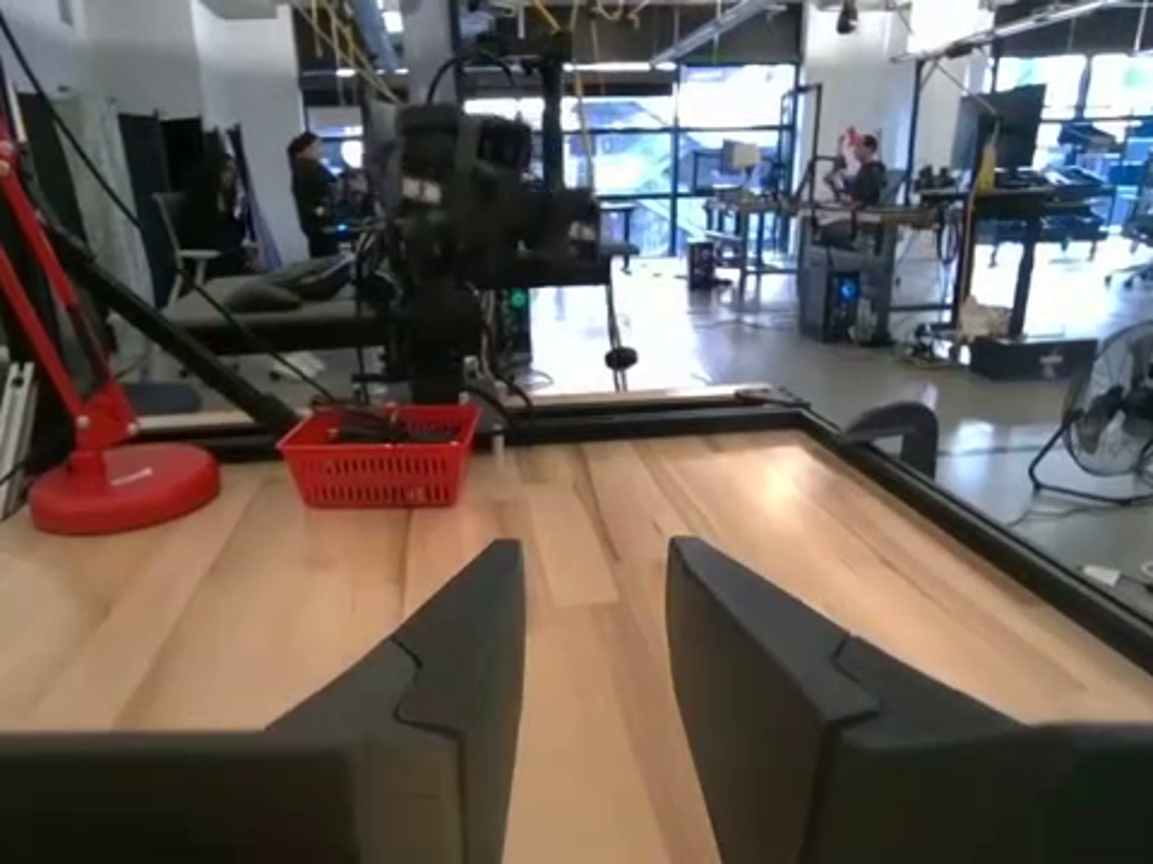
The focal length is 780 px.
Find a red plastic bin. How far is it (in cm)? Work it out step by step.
Pixel: (383, 469)
Opposite edges: (282, 456), (467, 456)
Size in the image = 467 − 282 = 185 px
True size ≈ 14.3 cm
Depth = focal length × true size / size in the image = 780 × 14.3 / 185 = 60.3 cm
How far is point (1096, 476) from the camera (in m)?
2.762
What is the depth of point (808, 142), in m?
5.208
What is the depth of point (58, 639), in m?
0.455
